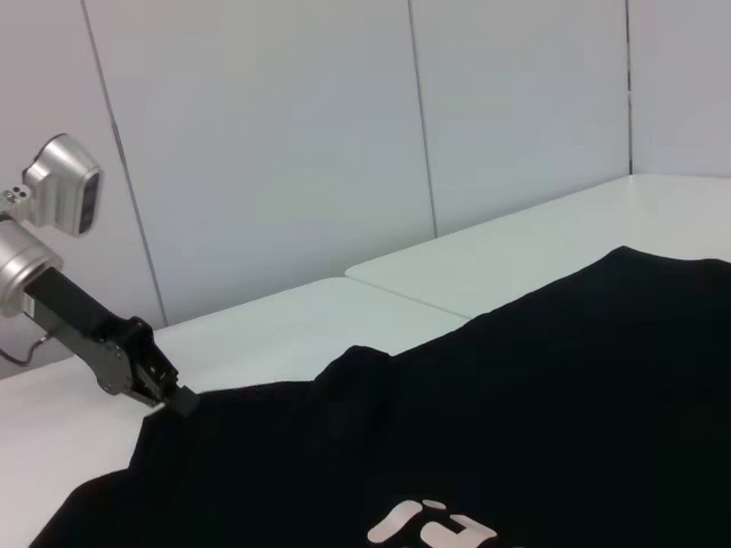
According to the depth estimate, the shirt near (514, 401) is twenty inches from the camera.
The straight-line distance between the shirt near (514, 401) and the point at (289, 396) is seven inches.
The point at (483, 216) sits forty-one inches from the camera.
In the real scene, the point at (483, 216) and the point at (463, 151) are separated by four inches, point to point.
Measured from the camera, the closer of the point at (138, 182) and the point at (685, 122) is the point at (138, 182).
